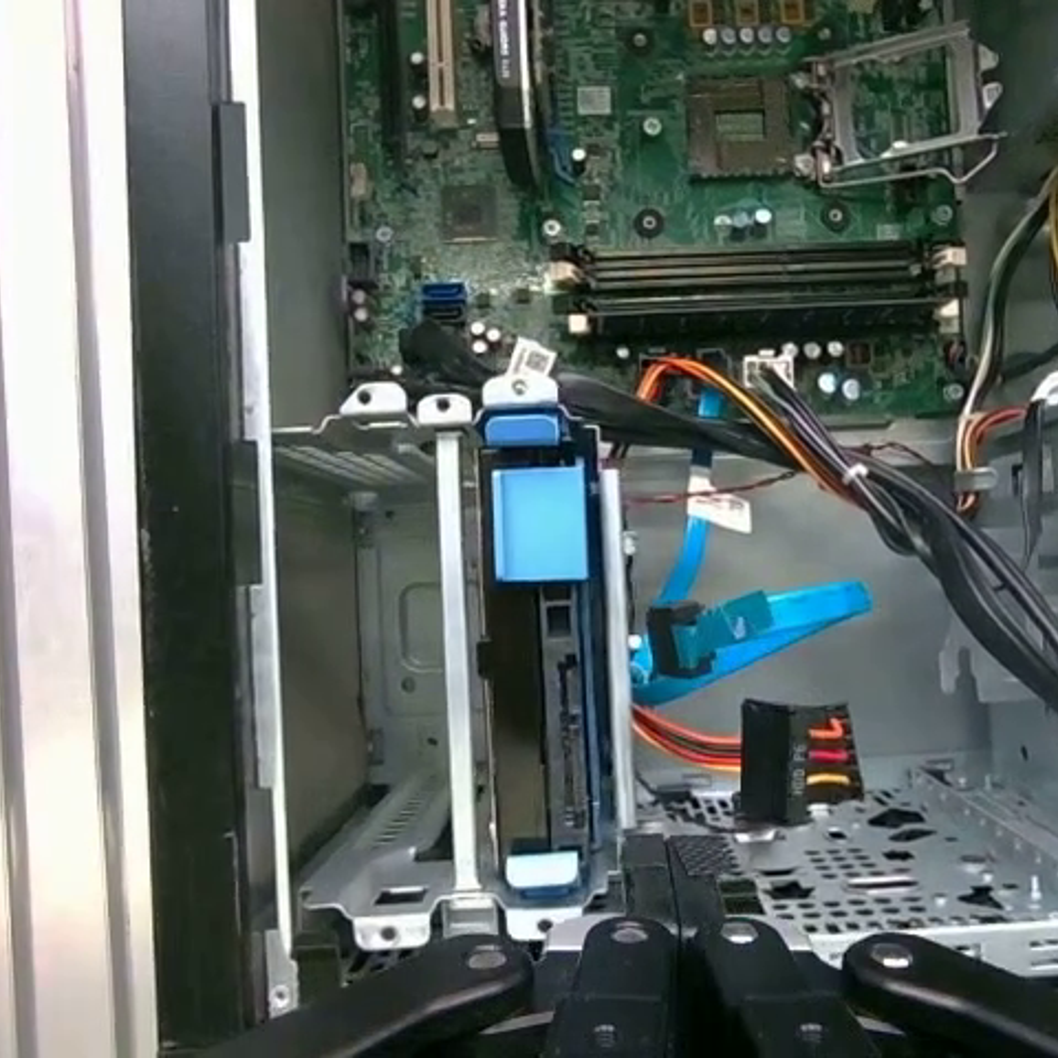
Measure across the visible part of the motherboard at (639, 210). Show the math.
Actual span: about 24.3 cm
Endpoints: (347, 210), (955, 210)
Apparent span = 955 - 347 = 608 px
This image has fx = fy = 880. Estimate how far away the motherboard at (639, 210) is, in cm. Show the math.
Depth = focal length * actual span / apparent span = 880 * 24.3 / 608 = 35.2 cm
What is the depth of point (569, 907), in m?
0.200
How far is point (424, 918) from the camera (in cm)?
20.0
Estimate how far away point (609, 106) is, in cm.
34.9
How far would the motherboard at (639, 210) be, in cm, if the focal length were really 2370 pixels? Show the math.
Depth = focal length * actual span / apparent span = 2370 * 24.3 / 608 = 94.7 cm
